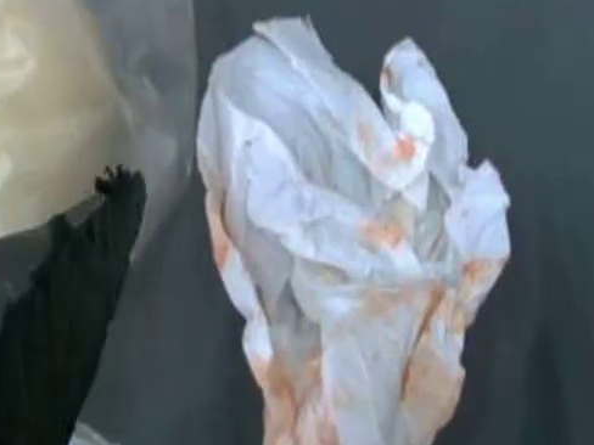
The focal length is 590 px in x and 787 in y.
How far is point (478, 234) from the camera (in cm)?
13.0
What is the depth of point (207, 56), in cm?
18.6
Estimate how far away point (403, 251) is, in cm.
13.8
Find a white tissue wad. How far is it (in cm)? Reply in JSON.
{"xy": [362, 237], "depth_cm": 14.2}
